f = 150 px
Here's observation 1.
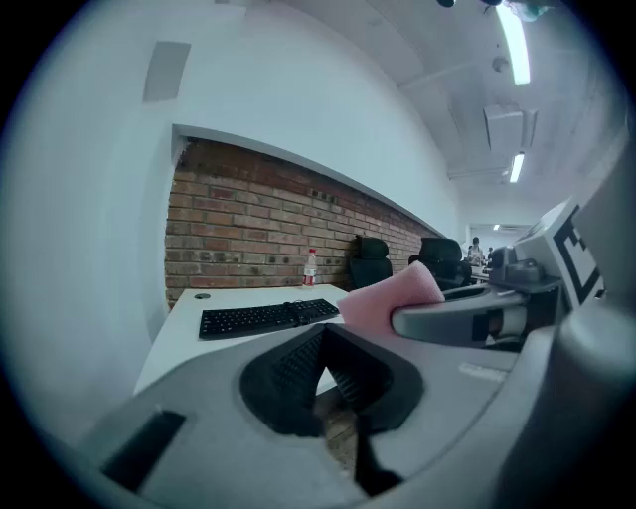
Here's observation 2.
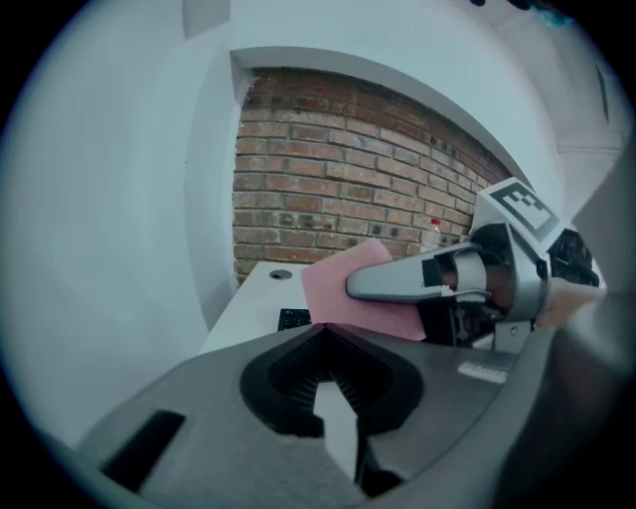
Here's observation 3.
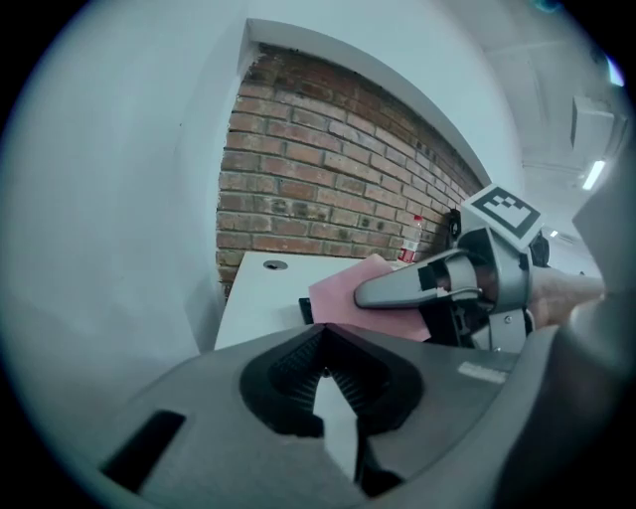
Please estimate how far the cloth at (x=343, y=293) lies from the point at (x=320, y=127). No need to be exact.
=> about 50 centimeters
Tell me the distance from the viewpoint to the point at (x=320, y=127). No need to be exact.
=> about 40 centimeters
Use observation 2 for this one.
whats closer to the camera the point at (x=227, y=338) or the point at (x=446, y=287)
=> the point at (x=446, y=287)
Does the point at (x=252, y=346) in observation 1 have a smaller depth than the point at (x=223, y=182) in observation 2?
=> yes
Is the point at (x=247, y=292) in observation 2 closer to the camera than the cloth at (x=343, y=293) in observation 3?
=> no
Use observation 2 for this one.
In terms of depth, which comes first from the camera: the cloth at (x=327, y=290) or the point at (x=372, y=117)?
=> the cloth at (x=327, y=290)
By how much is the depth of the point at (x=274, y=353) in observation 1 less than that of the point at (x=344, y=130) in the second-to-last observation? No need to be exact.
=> 35 centimeters
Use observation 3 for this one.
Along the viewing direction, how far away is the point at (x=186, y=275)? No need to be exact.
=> about 27 centimeters
